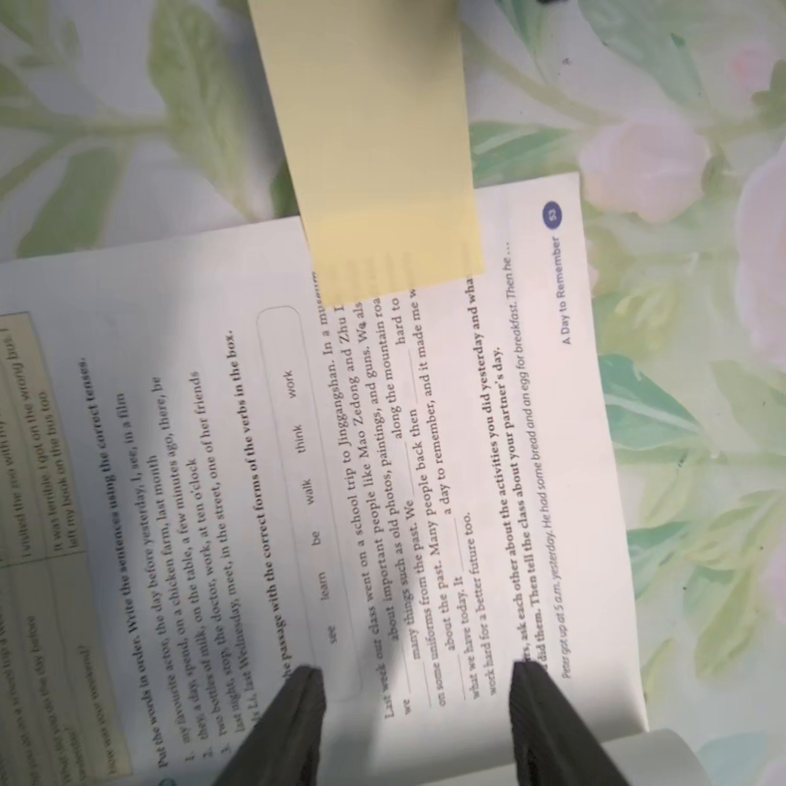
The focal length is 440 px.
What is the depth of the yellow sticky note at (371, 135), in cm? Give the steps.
Actual size ~ 5.7 cm
Edge pixels: (287, 154), (466, 115)
Size in the image = sqrt((466 - 287)**2 + (154 - 115)**2) = 183 px
Distance = focal length * actual size / size in the image = 440 * 5.7 / 183 = 13.7 cm
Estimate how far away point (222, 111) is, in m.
0.134
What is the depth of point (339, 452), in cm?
13.7
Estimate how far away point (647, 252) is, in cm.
14.5
